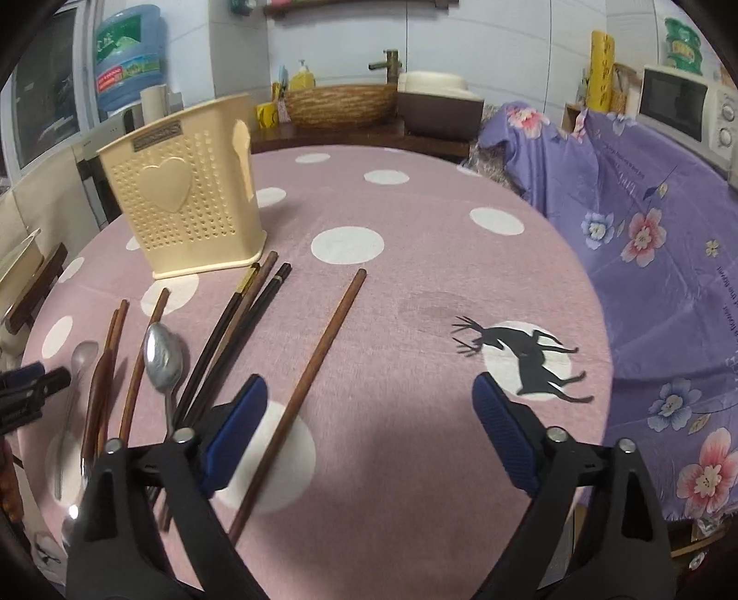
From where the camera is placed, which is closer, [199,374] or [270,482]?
[270,482]

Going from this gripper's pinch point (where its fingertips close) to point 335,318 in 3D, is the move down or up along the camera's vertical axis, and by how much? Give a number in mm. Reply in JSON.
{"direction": "up", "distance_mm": 22}

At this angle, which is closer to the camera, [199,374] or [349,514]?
[349,514]

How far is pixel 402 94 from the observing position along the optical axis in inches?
22.97

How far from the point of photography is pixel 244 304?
20.7 cm

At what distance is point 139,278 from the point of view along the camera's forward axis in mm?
245

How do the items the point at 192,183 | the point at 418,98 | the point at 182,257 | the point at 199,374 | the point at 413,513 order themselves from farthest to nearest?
1. the point at 418,98
2. the point at 182,257
3. the point at 192,183
4. the point at 199,374
5. the point at 413,513

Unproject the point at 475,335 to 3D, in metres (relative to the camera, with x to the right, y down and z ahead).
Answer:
(0.074, 0.026, 0.189)

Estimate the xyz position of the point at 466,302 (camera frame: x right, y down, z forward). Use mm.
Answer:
(76, 3, 213)

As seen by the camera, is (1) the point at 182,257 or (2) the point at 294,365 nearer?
(2) the point at 294,365

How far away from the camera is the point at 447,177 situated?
1.382 feet

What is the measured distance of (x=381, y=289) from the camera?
225 mm

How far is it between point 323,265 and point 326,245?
0.032 meters

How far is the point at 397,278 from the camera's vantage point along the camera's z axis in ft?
0.769

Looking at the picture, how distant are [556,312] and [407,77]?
66.8cm

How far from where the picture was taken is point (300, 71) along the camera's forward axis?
2.790ft

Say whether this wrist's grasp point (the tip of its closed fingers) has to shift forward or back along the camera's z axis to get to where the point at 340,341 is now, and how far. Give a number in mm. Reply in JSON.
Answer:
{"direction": "forward", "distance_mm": 59}

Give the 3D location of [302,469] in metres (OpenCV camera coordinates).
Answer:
(-0.035, 0.089, 0.126)

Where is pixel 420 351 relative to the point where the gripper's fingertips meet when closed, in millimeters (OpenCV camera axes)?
(32, -2, 51)

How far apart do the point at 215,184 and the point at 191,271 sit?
3.89 inches

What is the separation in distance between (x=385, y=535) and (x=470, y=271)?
0.700 ft

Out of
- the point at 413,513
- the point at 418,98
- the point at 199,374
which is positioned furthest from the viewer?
the point at 418,98

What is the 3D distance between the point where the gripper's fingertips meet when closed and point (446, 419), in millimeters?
55

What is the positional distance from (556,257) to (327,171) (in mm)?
372

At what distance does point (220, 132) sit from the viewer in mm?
163

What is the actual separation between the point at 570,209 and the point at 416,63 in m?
0.802

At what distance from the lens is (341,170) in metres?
0.442
